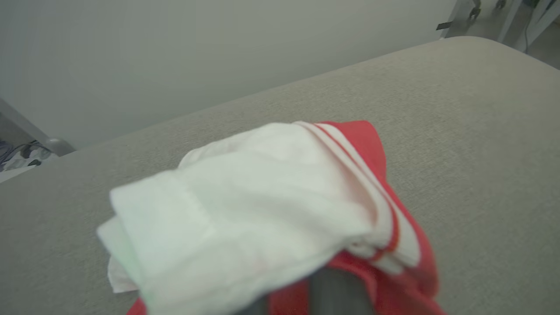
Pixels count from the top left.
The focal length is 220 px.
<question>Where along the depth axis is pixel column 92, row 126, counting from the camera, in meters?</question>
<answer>0.513 meters</answer>
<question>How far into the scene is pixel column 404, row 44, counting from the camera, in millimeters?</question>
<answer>683 millimeters</answer>
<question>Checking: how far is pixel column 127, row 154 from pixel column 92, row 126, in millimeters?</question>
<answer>347 millimeters</answer>
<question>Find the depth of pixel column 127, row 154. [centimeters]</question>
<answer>28.7 centimeters</answer>
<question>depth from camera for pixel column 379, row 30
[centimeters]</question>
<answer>61.1 centimeters</answer>
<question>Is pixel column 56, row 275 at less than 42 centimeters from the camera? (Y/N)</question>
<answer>Y</answer>
